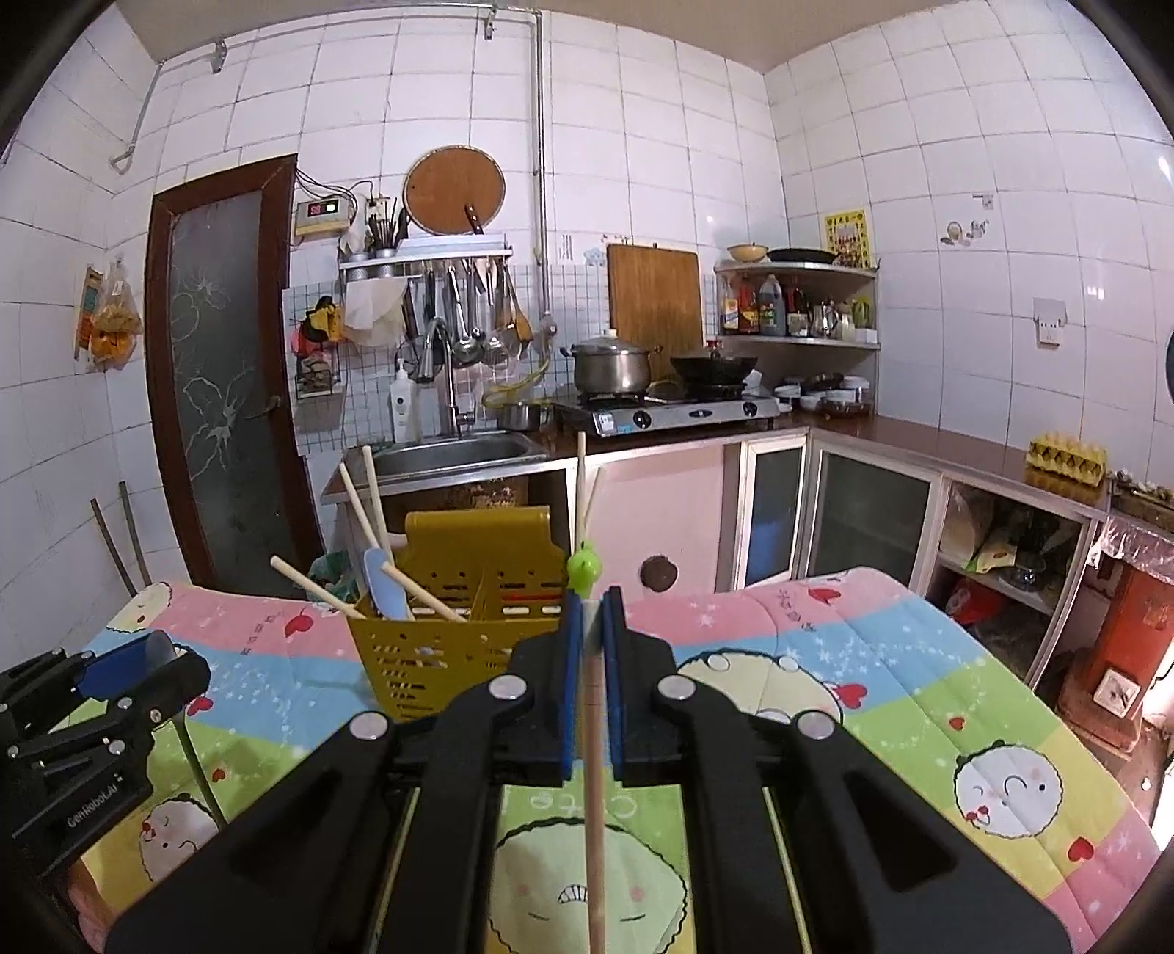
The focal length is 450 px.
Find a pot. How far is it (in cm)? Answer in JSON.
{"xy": [609, 365], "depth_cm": 132.9}
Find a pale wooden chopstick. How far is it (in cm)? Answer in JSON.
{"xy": [307, 584], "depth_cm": 22.3}
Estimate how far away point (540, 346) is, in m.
1.57
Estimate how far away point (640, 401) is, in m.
1.38
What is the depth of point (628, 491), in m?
1.30
